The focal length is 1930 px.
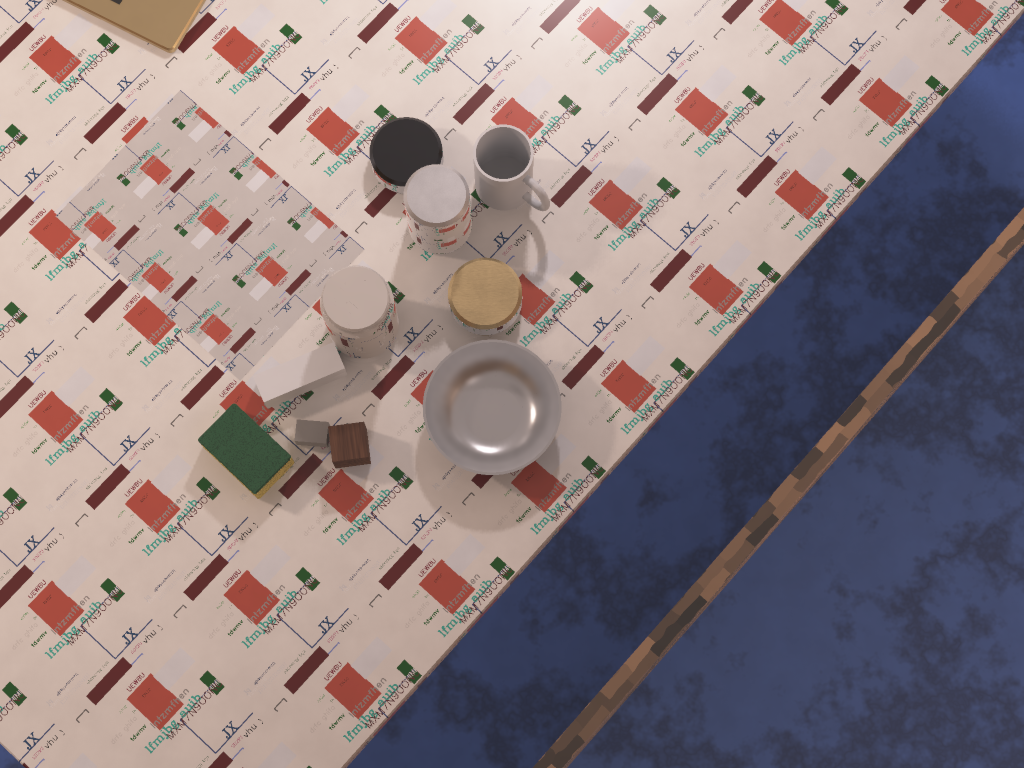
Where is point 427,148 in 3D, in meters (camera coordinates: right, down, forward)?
(-0.098, -0.273, 2.230)

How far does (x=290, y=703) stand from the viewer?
6.959ft

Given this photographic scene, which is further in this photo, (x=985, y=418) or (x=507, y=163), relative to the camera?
(x=985, y=418)

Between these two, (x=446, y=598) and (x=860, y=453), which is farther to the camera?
(x=860, y=453)

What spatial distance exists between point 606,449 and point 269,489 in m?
0.384

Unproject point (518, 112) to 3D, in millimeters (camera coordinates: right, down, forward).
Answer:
(8, -321, 2277)

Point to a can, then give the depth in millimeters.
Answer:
[485, 296], 2189 millimeters

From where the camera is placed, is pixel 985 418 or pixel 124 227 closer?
pixel 124 227

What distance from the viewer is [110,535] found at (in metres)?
2.164

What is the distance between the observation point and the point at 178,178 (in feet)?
7.412

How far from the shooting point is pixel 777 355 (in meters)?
3.033

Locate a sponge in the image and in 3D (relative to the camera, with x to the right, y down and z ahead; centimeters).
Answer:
(246, 451), at (-29.6, 7.5, 214.6)

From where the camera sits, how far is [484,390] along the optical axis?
2196mm

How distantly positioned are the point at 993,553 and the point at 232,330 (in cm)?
133.6

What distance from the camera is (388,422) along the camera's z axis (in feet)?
7.193

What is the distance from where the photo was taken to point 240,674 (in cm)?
212.8

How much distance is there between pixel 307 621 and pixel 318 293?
378 millimetres

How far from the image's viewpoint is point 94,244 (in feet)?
7.352

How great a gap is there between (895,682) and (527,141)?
3.896 feet
